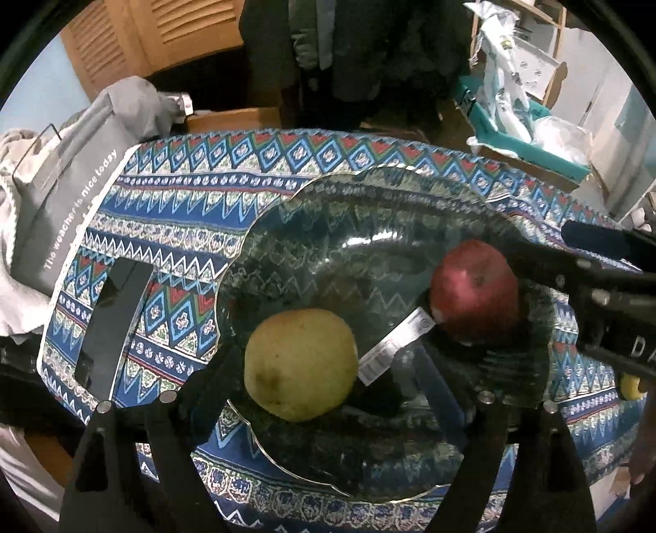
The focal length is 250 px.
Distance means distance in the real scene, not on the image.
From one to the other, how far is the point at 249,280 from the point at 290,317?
67 millimetres

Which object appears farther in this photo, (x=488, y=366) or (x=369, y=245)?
(x=369, y=245)

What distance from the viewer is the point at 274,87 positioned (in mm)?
410

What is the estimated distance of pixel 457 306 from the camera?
0.466 feet

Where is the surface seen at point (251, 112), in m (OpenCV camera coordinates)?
(-0.209, -0.457, 0.571)

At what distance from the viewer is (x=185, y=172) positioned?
0.269m

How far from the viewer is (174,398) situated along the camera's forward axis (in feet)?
0.220

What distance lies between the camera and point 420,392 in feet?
0.542

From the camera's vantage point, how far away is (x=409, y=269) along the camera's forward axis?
0.678 ft

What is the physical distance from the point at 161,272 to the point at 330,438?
0.732 feet

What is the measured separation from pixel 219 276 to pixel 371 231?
0.476ft

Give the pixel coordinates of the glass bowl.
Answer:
(369, 213)

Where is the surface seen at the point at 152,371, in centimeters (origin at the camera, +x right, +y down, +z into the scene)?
(-15.8, 8.6, 17.7)

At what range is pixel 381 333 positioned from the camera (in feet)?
0.616

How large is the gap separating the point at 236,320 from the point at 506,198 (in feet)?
0.922

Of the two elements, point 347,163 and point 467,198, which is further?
point 347,163

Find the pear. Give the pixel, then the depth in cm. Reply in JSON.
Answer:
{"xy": [299, 365], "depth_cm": 12.7}

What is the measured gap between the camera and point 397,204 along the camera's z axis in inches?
8.07

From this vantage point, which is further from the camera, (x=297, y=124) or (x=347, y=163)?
(x=297, y=124)
